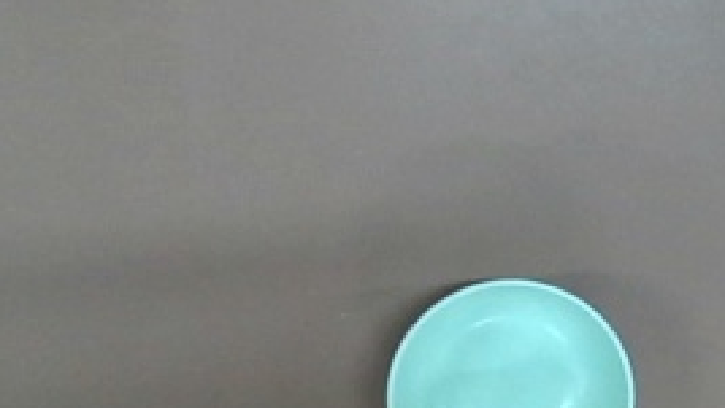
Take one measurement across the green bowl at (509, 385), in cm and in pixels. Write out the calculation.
Actual span: about 13.8 cm
Edges: (388, 397), (634, 397)
Span in pixels = 634 - 388 = 246 px
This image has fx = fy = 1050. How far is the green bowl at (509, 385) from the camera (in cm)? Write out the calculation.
Distance = focal length * actual span / span in pixels = 1050 * 13.8 / 246 = 58.9 cm
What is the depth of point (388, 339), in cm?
61.6
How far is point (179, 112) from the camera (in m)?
0.590
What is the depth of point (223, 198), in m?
0.600
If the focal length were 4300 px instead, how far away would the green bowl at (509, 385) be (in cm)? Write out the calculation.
Distance = focal length * actual span / span in pixels = 4300 * 13.8 / 246 = 241.2 cm
